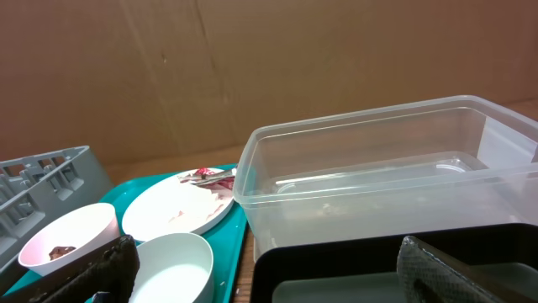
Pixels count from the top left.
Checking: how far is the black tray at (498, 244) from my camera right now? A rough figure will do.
249 mm
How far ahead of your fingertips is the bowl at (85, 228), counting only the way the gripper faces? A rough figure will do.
257 mm
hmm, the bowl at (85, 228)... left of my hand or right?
left
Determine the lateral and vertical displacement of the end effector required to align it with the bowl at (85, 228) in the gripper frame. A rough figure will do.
283 mm left and 213 mm down
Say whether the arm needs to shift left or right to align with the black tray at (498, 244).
right
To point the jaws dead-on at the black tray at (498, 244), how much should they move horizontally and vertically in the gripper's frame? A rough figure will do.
213 mm right and 111 mm down
